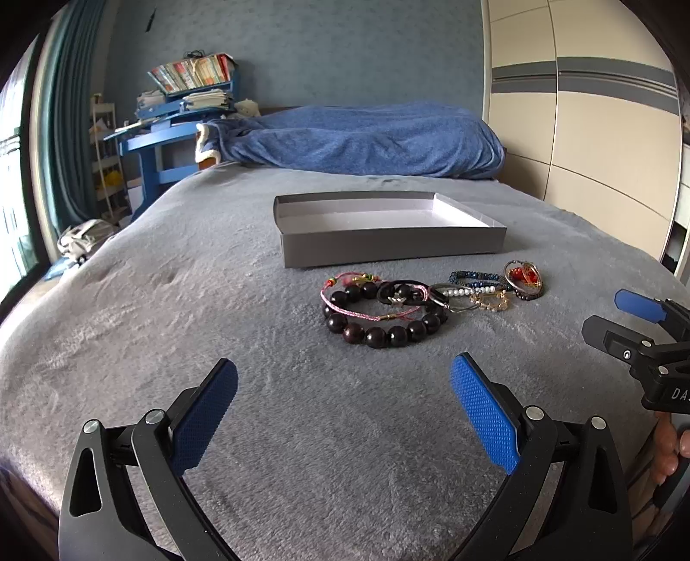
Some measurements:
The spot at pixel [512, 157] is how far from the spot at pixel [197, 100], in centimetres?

Approx. 203.1 cm

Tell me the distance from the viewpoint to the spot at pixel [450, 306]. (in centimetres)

Approx. 21.1 cm

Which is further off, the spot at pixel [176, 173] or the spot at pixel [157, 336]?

The spot at pixel [176, 173]

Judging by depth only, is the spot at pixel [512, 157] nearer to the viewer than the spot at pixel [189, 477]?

No

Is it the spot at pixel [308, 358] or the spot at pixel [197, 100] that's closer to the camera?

The spot at pixel [308, 358]

